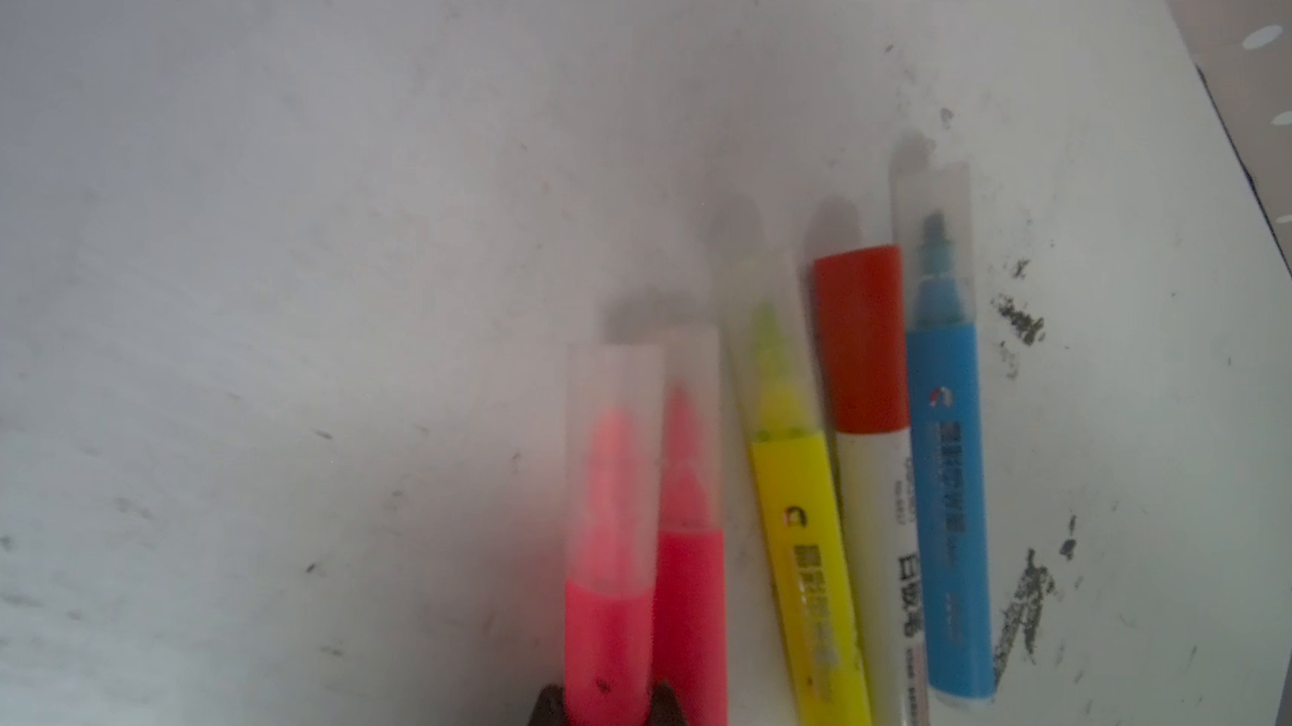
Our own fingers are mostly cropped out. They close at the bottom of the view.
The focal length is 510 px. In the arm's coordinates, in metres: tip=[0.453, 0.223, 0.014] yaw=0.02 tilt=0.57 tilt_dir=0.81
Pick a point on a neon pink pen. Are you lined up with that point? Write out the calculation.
Neon pink pen: pixel (605, 626)
Where the gripper would land: (600, 710)
Error right in the picture ≈ -0.005 m
Error up in the picture ≈ 0.021 m
Picture right, in the arm's axes = (cos(yaw), sin(yaw)) = (cos(0.02), sin(0.02)) = (1.000, 0.020)
Picture up, in the arm's axes = (-sin(yaw), cos(yaw)) = (-0.020, 1.000)
Move = error right × picture right + error up × picture up = -0.005 × (1.000, 0.020) + 0.021 × (-0.020, 1.000) = (-0.005, 0.021) m
Goal = tip + move = (0.453, 0.223) + (-0.005, 0.021) = (0.448, 0.244) m
Length of the move = √((-0.005)² + 0.021²) = 0.022 m
Lined up (within 0.02 m)? 0.022 ≥ 0.02, so no
